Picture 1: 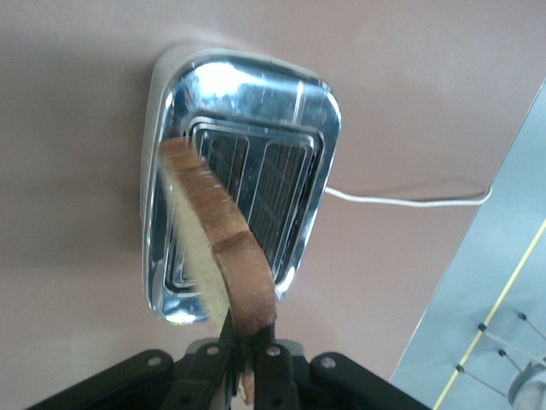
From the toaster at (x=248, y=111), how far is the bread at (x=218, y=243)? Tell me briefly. Somewhere around 13.9 cm.
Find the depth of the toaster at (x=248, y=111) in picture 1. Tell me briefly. About 24.9 cm from the camera.
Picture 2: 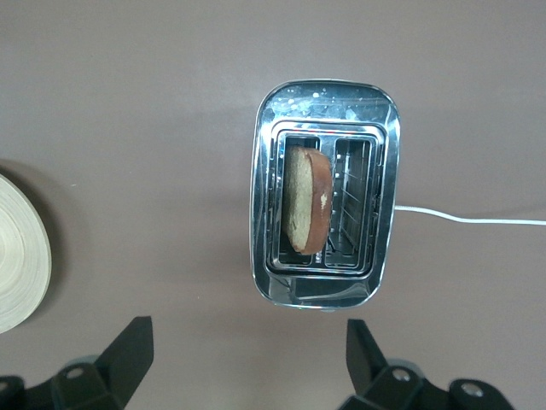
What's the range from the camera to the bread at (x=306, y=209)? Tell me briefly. About 31.9 cm.
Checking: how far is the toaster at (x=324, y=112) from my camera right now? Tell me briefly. Approximately 33.2 cm.
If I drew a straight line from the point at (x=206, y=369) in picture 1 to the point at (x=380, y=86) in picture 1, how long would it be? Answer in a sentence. The distance is about 48.4 cm.
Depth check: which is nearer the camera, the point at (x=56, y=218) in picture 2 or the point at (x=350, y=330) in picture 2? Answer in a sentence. The closer one is the point at (x=350, y=330) in picture 2.
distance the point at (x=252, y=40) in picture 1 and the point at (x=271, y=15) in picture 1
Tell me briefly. About 3.6 cm.
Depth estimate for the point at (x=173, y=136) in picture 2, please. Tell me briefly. 52.2 cm, roughly.
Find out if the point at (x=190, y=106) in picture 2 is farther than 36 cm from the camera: Yes
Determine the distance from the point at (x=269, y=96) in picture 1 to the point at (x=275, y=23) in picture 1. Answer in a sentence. It's about 20.7 cm.
